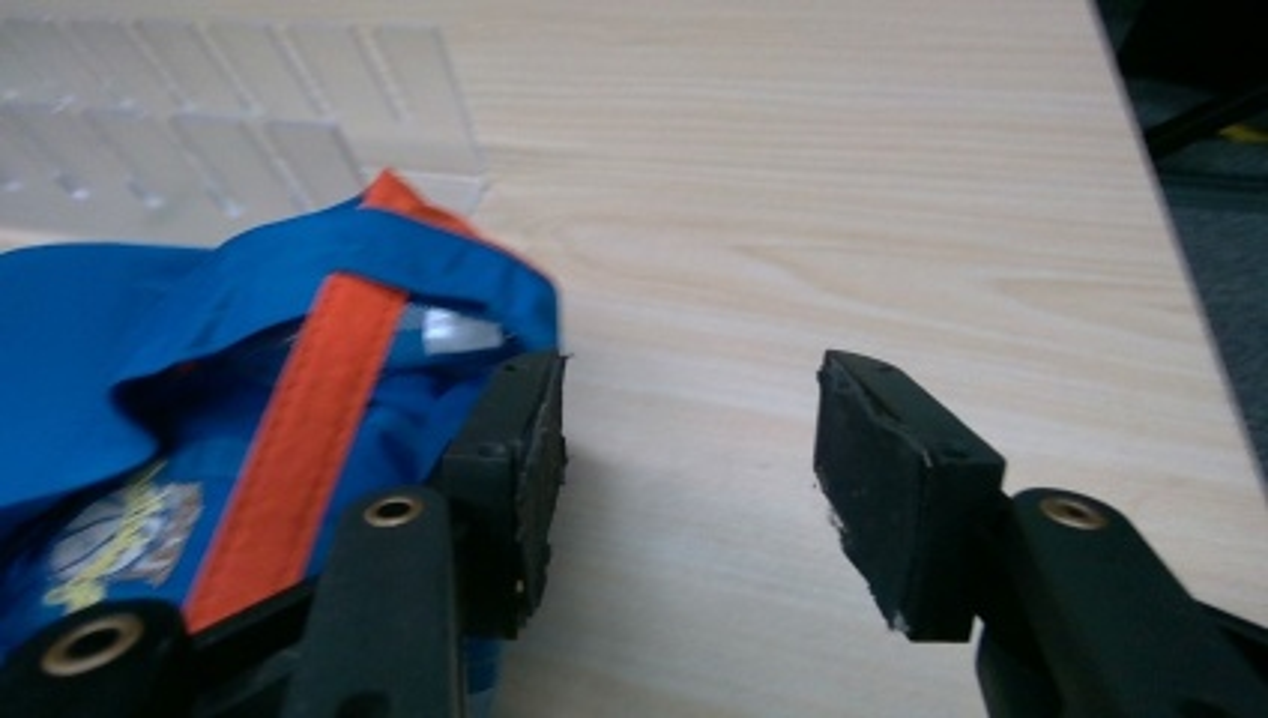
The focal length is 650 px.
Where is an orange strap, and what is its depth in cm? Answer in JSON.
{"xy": [267, 534], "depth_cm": 10.9}
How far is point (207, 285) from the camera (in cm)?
19.2
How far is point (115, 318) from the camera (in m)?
0.201
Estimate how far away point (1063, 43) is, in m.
0.303
